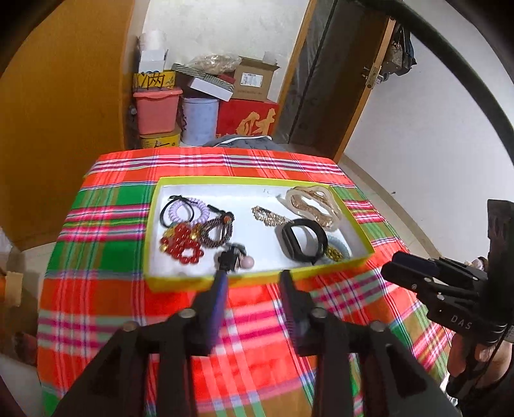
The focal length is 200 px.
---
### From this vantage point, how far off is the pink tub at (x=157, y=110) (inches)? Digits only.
26.6

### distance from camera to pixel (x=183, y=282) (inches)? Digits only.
6.5

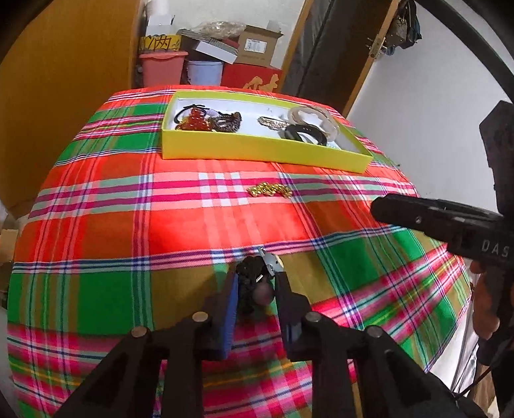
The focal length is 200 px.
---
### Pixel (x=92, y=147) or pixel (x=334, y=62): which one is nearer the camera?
pixel (x=92, y=147)

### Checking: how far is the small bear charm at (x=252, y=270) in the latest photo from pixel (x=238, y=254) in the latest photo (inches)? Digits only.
0.9

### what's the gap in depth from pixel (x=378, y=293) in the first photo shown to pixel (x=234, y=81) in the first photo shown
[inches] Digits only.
23.6

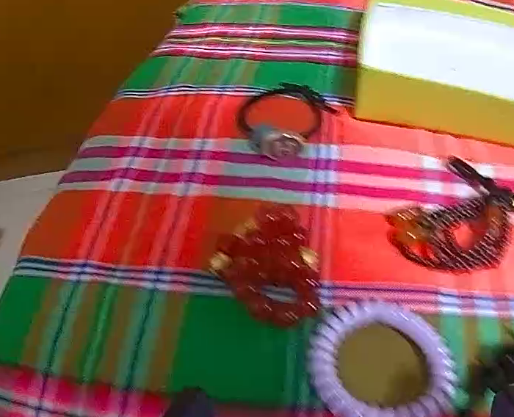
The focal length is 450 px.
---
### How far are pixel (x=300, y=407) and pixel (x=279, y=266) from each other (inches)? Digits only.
2.1

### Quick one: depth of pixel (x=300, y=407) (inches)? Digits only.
5.6

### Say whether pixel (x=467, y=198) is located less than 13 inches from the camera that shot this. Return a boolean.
true

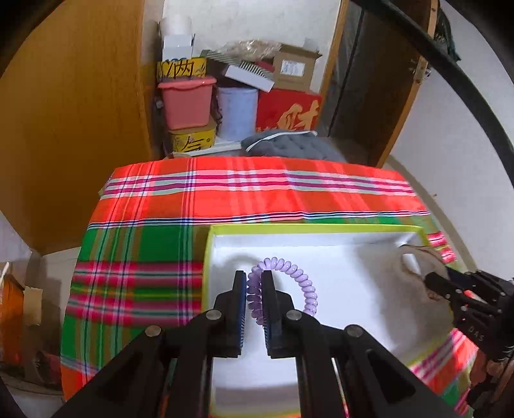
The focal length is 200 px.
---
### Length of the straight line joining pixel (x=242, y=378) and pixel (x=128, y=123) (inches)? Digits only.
22.8

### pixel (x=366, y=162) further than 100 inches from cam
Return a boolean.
false

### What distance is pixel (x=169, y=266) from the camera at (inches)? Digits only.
6.7

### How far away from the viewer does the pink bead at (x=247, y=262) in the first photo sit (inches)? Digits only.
8.1

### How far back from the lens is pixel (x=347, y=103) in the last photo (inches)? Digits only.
55.3

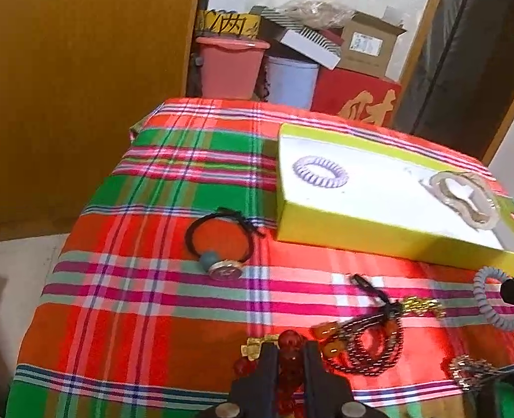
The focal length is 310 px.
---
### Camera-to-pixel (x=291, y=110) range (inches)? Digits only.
18.0

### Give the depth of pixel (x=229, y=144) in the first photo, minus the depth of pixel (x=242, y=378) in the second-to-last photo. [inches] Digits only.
30.2

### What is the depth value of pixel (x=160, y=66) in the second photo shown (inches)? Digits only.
25.9

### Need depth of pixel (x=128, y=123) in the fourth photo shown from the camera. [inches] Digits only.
15.6

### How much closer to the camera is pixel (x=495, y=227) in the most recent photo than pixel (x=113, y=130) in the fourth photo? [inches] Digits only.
3.6

